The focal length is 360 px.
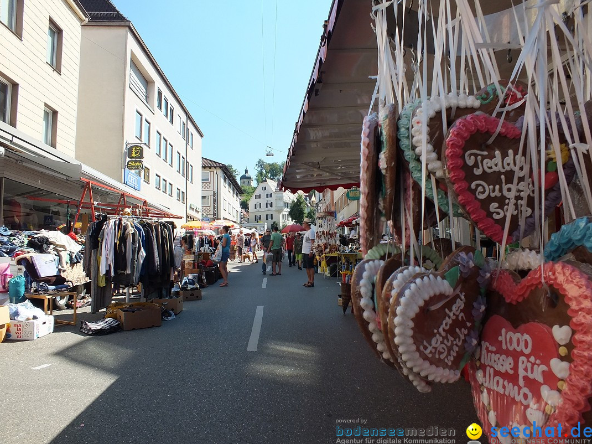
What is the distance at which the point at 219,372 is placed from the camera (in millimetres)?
3655

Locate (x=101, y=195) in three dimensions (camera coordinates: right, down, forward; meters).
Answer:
(-5.83, -0.79, 10.80)

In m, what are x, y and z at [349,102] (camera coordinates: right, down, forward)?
(0.59, -1.31, 3.93)

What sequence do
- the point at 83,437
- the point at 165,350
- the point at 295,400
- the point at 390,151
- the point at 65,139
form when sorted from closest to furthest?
the point at 390,151, the point at 83,437, the point at 295,400, the point at 165,350, the point at 65,139

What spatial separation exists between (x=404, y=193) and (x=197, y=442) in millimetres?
2156

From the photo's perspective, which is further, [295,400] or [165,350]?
[165,350]

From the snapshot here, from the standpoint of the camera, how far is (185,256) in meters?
11.0

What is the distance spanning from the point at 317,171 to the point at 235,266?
1417cm

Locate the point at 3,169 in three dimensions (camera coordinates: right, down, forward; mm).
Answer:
(-6777, -1212, 8353)

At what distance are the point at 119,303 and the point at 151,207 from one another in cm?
692

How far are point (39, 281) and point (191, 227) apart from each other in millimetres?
11597

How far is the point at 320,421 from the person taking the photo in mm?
2648

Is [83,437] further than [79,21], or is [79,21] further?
[79,21]

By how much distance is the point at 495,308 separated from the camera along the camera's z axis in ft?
3.99

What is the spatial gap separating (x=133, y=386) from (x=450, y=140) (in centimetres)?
347

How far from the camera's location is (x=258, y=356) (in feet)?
13.4

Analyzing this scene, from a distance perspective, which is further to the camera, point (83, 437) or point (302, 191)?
point (302, 191)

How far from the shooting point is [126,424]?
8.72ft

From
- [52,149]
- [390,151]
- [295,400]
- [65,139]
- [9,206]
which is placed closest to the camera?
[390,151]

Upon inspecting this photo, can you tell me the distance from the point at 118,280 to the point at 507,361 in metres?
6.25

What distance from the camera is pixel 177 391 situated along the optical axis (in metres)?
3.22

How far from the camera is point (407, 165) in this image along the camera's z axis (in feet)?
4.51

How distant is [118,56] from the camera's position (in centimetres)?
1945
